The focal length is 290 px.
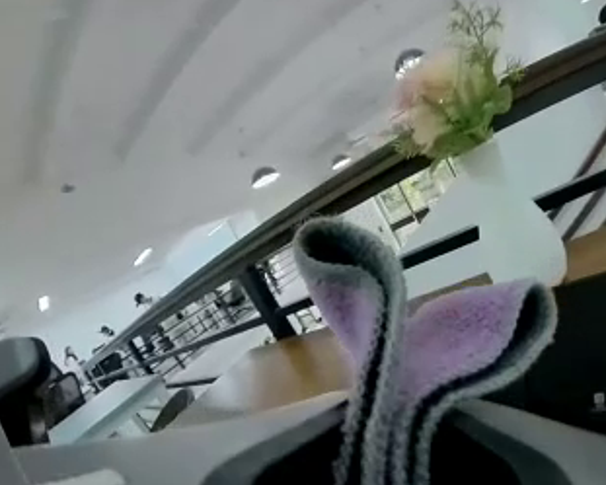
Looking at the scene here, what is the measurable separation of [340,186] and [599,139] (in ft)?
6.451

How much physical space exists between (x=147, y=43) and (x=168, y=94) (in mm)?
1062

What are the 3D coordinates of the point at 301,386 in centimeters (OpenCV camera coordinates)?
(-1.3, 26.5, 52.8)

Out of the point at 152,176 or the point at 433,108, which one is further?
the point at 152,176

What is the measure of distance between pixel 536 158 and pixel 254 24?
3.871m

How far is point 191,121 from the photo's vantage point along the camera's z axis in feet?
16.738

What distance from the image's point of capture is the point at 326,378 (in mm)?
509

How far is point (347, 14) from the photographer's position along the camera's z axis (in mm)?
3871

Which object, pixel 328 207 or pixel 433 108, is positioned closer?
pixel 433 108

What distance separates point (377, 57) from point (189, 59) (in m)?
3.192

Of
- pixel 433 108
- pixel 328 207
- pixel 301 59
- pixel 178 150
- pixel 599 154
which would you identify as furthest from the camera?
pixel 178 150

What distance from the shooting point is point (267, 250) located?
80.6 centimetres

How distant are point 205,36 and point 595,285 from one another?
4.568m

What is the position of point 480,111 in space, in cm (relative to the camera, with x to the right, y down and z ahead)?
(17.5, -14.0, 25.5)

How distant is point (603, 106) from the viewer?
120.2 cm

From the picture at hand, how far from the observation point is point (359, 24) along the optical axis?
13.485 feet

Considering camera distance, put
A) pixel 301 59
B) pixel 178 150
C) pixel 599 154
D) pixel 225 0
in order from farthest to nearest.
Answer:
1. pixel 178 150
2. pixel 301 59
3. pixel 225 0
4. pixel 599 154

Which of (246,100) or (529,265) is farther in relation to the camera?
(246,100)

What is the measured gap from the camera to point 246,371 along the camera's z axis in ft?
2.475

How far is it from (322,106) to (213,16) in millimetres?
2988

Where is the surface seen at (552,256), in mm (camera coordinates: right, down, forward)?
(319, 17, 295)

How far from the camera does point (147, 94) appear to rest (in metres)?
4.019

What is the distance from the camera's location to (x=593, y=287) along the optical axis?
12.1cm
